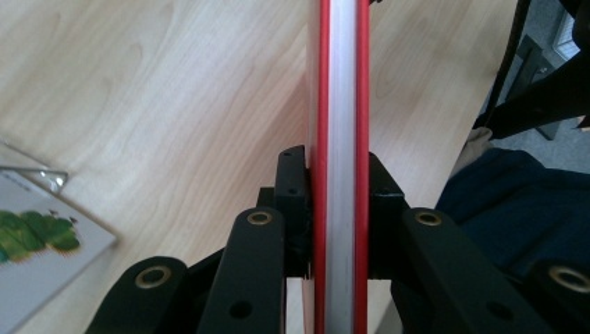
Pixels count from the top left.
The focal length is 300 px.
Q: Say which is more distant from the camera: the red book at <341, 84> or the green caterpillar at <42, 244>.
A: The green caterpillar
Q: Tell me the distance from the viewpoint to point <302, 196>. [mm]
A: 85 mm
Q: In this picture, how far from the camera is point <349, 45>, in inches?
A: 2.9 in
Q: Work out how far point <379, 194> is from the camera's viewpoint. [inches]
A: 3.2 in
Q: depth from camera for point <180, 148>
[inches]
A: 10.9 in
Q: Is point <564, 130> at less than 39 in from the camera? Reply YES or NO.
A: NO
